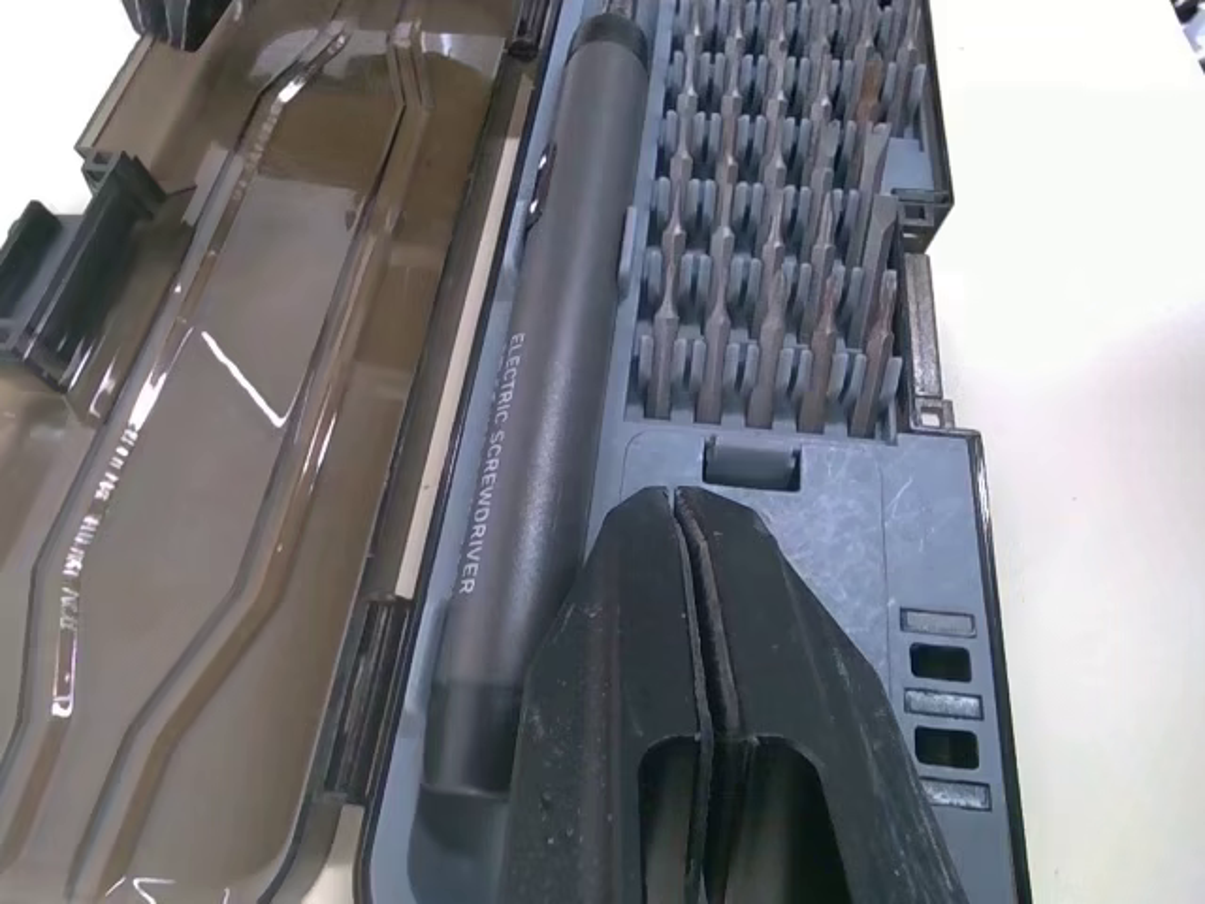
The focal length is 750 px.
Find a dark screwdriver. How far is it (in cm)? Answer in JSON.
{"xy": [546, 377], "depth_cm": 10.4}
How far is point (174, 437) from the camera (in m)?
0.136
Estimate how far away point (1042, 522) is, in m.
0.122
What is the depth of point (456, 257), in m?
0.136
